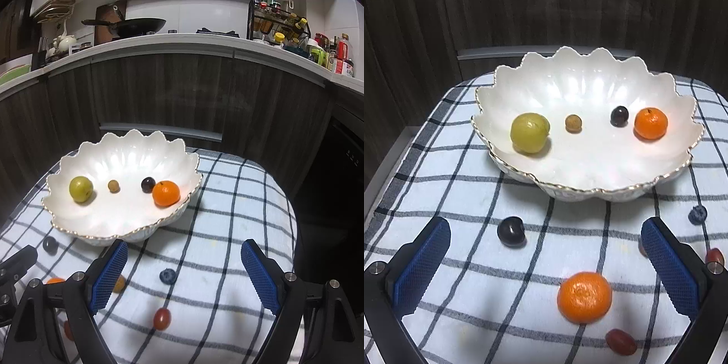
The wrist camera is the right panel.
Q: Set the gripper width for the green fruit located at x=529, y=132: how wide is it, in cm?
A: About 4.4 cm across.
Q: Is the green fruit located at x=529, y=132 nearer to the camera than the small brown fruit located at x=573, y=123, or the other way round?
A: The green fruit is nearer.
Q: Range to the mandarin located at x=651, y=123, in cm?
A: Looks like 28.0 cm.
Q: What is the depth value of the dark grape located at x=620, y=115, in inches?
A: 12.2 in.
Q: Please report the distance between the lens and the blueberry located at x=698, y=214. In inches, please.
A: Its depth is about 8.3 in.
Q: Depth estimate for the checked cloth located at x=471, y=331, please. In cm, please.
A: About 15.3 cm from the camera.
